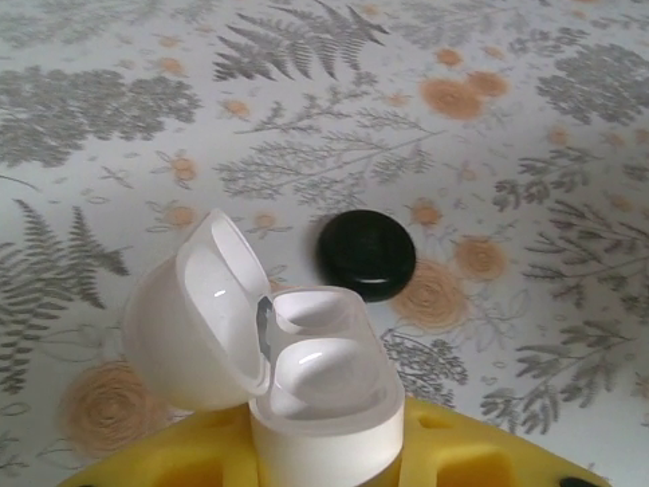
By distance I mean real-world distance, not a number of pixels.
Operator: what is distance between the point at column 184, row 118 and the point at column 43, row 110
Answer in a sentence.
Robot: It's about 7.8cm.
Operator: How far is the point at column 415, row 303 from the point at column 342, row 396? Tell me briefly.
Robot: Just about 18.1cm.
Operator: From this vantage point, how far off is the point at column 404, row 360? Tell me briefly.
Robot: Estimated at 23.4cm.
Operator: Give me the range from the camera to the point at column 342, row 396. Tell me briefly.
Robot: Close to 7.7cm.
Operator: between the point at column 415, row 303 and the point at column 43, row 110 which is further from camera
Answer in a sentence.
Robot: The point at column 43, row 110 is the farther one.
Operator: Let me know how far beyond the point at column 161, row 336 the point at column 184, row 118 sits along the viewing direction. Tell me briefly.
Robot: Estimated 24.6cm.
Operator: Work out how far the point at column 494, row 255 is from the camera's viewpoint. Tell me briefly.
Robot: 28.3cm from the camera.
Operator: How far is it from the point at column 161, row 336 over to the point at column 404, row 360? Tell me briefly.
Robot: 18.4cm or so.
